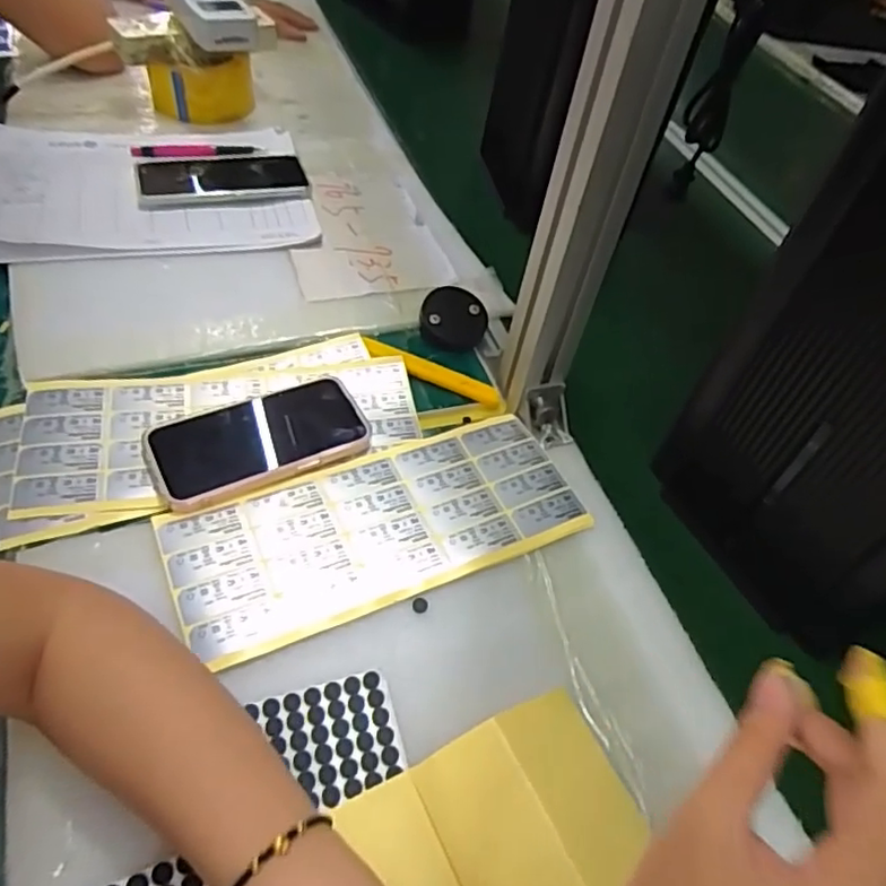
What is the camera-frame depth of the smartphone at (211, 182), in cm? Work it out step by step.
Opposite edges: (137, 187), (308, 179)
Real span across the line of sight ≈ 17.5 cm
Span in the image = √((308 − 137)² + (187 − 179)²) = 171 px
Focal length ≈ 690 px
Distance from the camera = focal length × real span ÷ span in the image = 690 × 17.5 ÷ 171 = 70.6 cm
